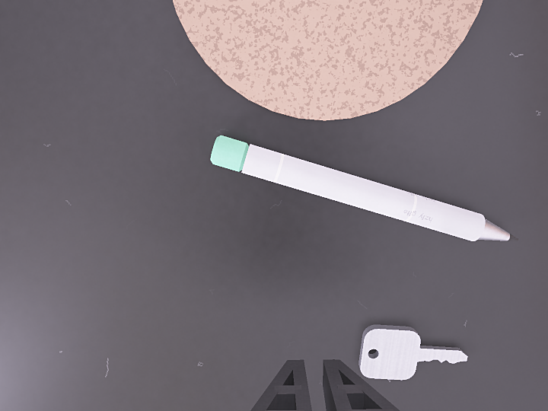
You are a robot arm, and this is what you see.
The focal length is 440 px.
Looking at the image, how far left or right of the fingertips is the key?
right: 3.5cm

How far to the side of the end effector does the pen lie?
right: 1.4cm

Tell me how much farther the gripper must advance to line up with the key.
3.5cm

